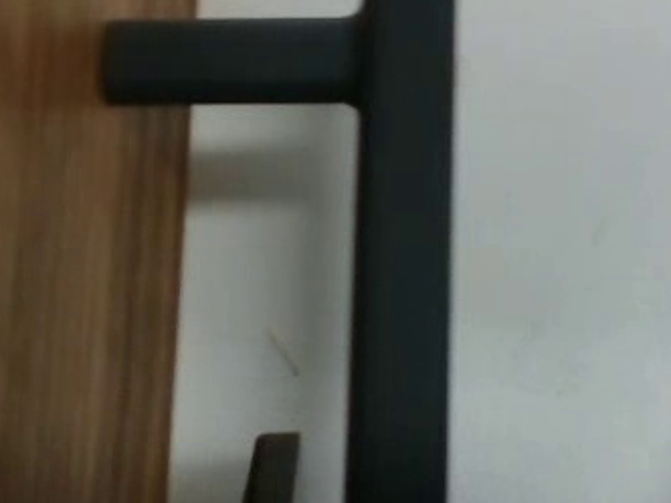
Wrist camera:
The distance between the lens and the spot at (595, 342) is 22.9 centimeters.
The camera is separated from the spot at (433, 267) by 17.1 centimeters.
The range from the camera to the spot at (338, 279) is 23.9 centimeters.
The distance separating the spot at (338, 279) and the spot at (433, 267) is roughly 7.0 centimeters.
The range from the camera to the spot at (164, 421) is 22.9 centimeters.
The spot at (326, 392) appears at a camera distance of 23.3 centimeters.
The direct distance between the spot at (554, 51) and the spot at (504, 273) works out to 4.7 centimeters.
